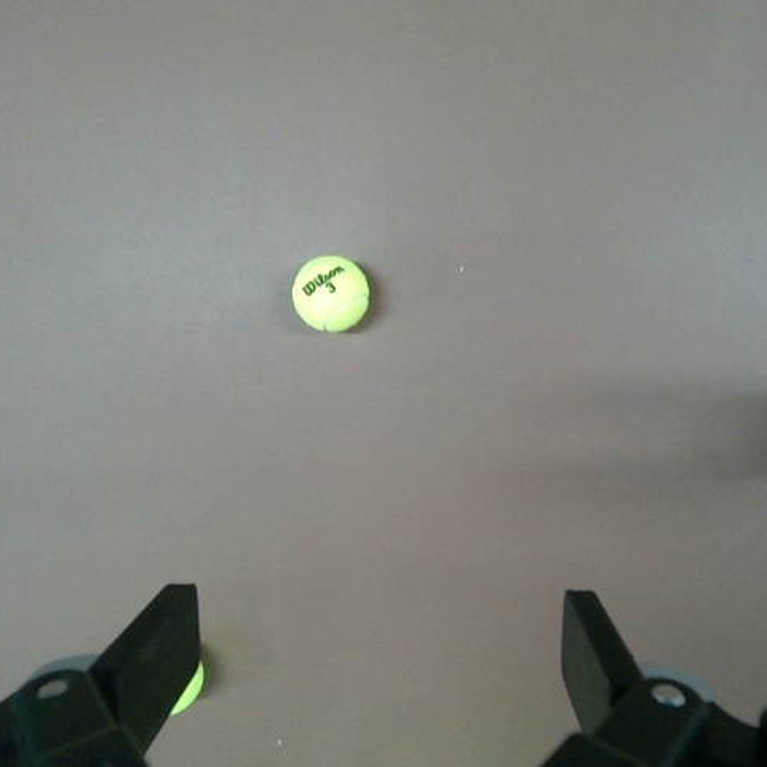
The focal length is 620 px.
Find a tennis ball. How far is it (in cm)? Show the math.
Position in the image: (331, 288)
Edges: (293, 294), (368, 294)
Span in the image = 368 - 293 = 75 px
Physical span ≈ 6.6 cm
Distance = focal length × physical span / span in the image = 620 × 6.6 / 75 = 54.6 cm
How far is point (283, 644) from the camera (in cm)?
64.4
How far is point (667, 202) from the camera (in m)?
0.574
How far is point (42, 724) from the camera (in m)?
0.096
